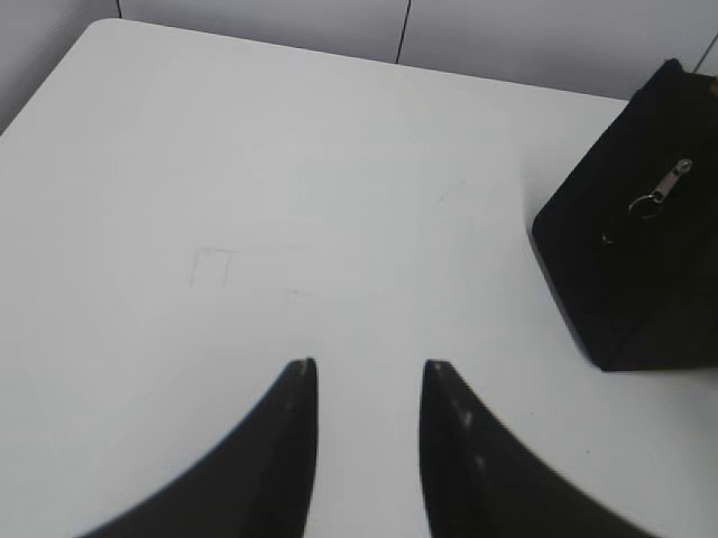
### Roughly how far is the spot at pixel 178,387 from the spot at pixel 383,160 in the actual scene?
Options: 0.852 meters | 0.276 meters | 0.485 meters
0.276 meters

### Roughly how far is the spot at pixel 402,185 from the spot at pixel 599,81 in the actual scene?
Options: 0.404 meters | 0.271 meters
0.404 meters

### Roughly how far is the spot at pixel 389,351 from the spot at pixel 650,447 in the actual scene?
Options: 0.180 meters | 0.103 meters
0.180 meters

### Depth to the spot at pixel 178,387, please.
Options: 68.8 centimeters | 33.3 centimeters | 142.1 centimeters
33.3 centimeters

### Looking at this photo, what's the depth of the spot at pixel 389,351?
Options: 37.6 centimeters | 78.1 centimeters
37.6 centimeters

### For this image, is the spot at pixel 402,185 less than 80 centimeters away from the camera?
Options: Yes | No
Yes

